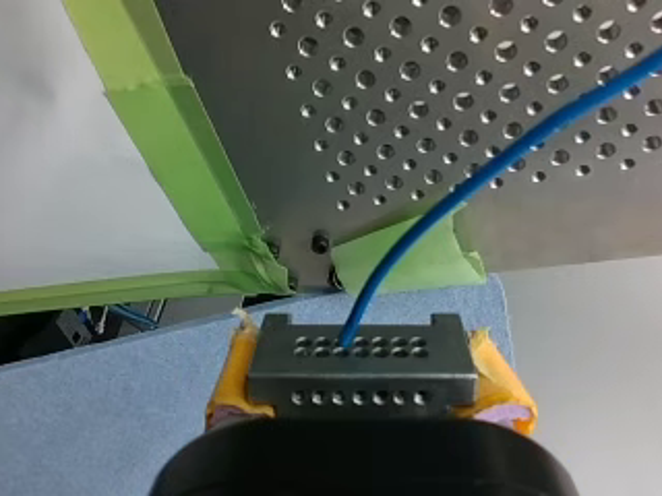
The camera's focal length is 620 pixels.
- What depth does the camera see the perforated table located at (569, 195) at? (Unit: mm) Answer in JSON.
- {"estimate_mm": 313}
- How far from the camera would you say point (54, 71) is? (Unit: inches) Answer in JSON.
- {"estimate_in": 11.5}
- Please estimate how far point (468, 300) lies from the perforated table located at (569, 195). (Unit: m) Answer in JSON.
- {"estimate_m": 0.104}
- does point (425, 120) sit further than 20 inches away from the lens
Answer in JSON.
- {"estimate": false}
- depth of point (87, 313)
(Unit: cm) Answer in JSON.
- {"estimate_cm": 92.7}
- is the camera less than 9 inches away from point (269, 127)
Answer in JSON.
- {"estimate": false}
